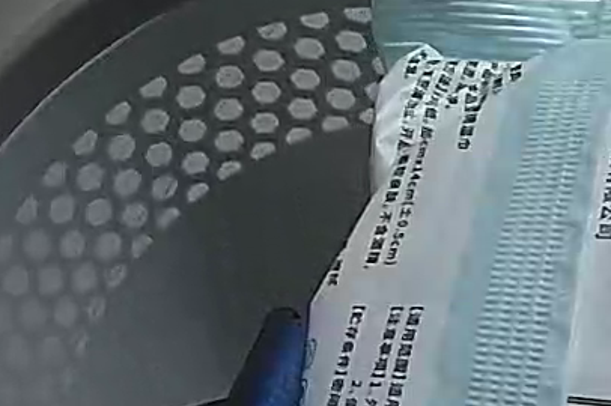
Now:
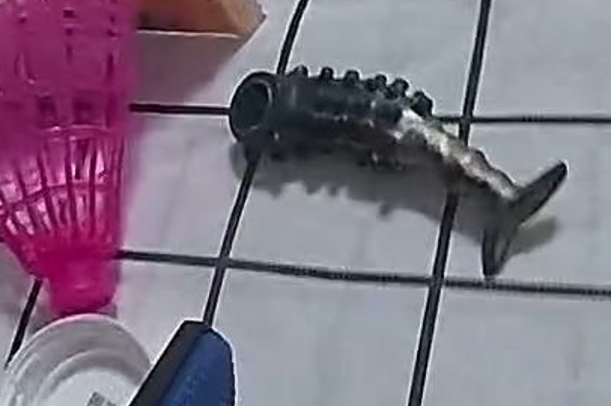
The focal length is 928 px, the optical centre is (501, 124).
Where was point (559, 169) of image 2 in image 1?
out of view
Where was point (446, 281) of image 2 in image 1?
out of view
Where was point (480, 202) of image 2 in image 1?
out of view
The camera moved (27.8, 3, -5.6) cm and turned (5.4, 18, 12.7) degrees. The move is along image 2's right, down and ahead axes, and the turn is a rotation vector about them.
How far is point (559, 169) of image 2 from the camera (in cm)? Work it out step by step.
Match in image 1: out of view, so can't triangulate
Depth by eye: about 18.5 cm
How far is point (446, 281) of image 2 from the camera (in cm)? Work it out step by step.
Match in image 1: out of view, so can't triangulate
Depth by eye: about 18.1 cm
